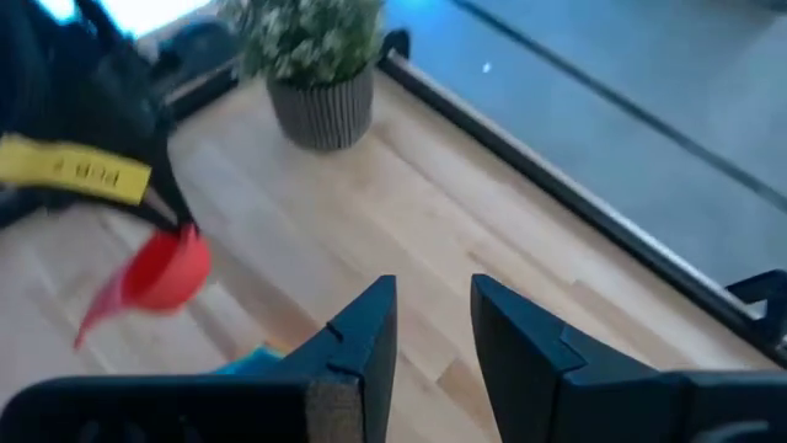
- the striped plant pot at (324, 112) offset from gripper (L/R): 4 in to the left
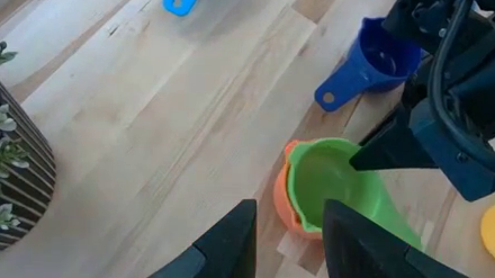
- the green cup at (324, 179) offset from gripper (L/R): 2 in to the right
